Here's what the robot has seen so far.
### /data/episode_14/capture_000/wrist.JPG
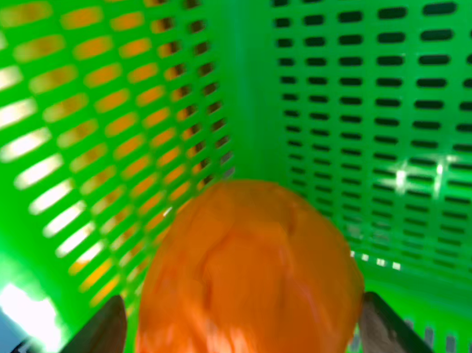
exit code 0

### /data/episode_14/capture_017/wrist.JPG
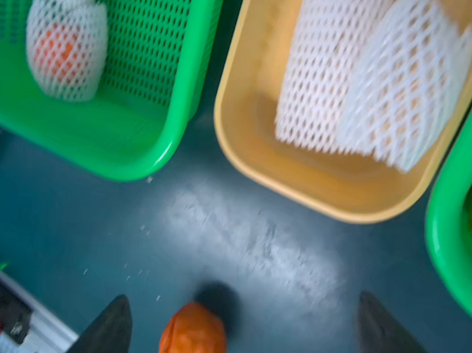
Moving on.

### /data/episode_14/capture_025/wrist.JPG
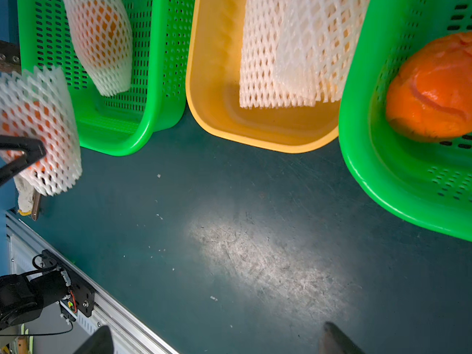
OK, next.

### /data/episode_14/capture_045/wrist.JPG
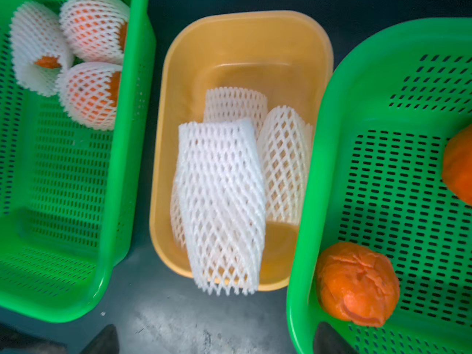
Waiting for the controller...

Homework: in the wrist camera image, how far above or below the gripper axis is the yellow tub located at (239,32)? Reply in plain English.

In the eye-in-hand camera, the up/down gap between the gripper's aim and the yellow tub located at (239,32) is 0.121 m up.

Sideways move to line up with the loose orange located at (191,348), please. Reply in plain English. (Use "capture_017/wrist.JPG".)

Measured sideways from the fingers, the position of the loose orange located at (191,348) is 0.045 m to the left.

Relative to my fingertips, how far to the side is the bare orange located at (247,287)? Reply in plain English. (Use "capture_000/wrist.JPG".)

For the fingers to line up with the bare orange located at (247,287), the hand should shift 0.003 m to the right.

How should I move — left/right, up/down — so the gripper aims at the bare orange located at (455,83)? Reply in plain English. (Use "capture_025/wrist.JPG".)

Lining up the fingers on the bare orange located at (455,83) means moving them 0.148 m to the right and 0.081 m up.

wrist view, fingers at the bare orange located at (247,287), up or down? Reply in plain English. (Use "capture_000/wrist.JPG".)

The gripper, to aim squarely at the bare orange located at (247,287), must move in the image up.

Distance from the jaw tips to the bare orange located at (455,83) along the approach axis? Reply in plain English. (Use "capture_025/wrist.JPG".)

The along-axis distance from the fingertips to the bare orange located at (455,83) works out to 0.102 m.

